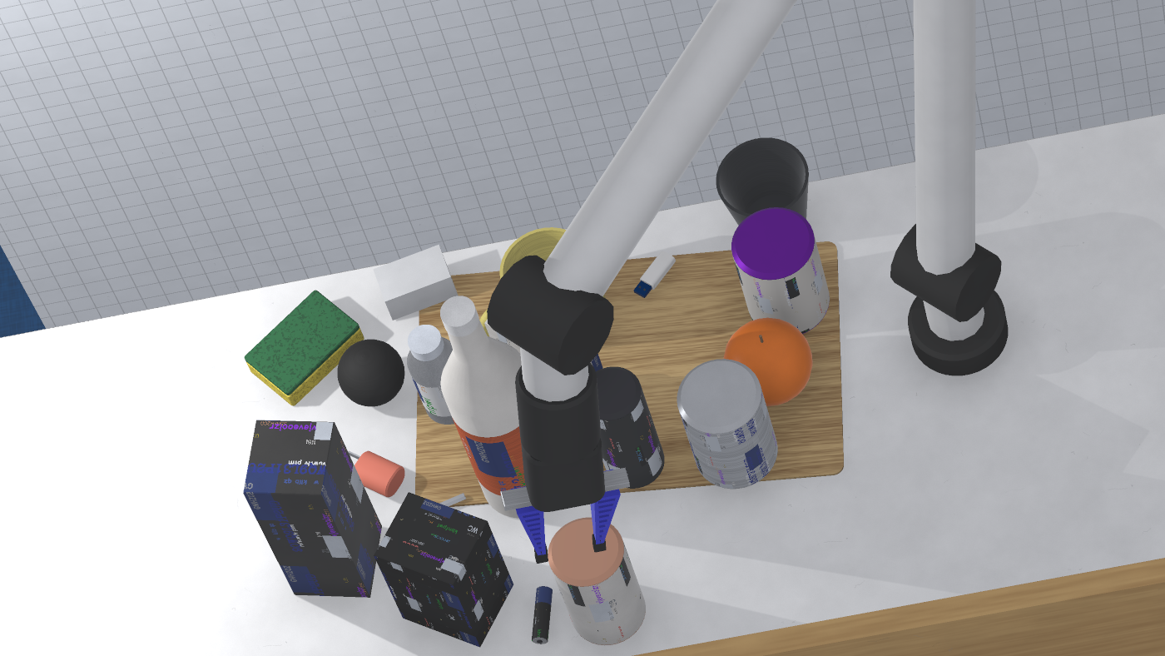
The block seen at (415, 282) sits 4.28 m from the camera.
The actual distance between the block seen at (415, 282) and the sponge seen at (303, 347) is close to 0.12 m.
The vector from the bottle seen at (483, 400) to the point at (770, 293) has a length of 0.30 m.
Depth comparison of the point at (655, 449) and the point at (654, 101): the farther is the point at (655, 449).
